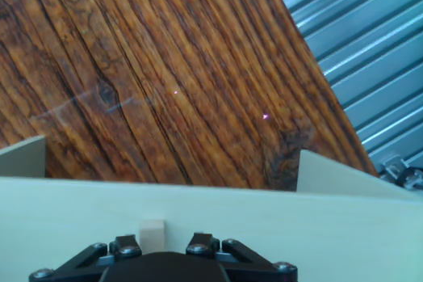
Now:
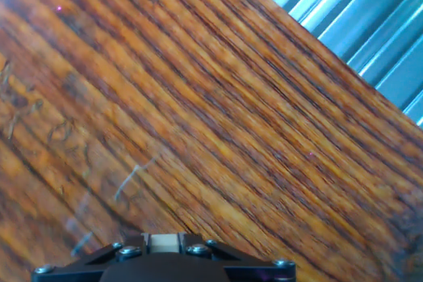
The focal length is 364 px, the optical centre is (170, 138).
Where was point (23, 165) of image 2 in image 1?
[41, 9]
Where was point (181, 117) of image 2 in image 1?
[165, 13]
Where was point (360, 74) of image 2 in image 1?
[297, 25]
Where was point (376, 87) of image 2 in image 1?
[305, 38]
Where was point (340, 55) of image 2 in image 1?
[289, 6]
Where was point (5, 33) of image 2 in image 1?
out of view
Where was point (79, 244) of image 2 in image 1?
[65, 80]
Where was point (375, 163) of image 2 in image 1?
[285, 91]
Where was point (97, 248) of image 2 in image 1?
[77, 87]
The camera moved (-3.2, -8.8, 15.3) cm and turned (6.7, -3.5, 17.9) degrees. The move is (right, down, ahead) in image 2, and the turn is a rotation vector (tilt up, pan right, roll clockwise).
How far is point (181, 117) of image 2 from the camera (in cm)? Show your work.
Same point in image 1: (165, 13)
Lens distortion: small
Without the rotation = (165, 13) rotated by (-6.7, 3.5, -17.9) degrees = (156, 62)
Parallax in y = 62 - 117 = -55 px
Pixels from centre = 62 - 138 = -76 px
Depth = (focal length * move down - pixels from centre * move ahead) / parallax = (364 * (-8.8) - (-76) * 15.3) / (-55) = (-3203.2 - (-1162.8)) / (-55) = -2040.4 / (-55) = 37.1 cm
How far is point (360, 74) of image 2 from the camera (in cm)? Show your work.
Same point in image 1: (297, 25)
Lens distortion: small
Without the rotation = (297, 25) rotated by (-6.7, 3.5, -17.9) degrees = (283, 32)
Parallax in x = 283 - 360 = -77 px
Pixels from centre = 283 - 170 = 113 px
Depth = (focal length * move right - pixels from centre * move ahead) / parallax = (364 * (-3.2) - 113 * 15.3) / (-77) = (-1164.8 - 1728.9) / (-77) = -2893.7 / (-77) = 37.6 cm
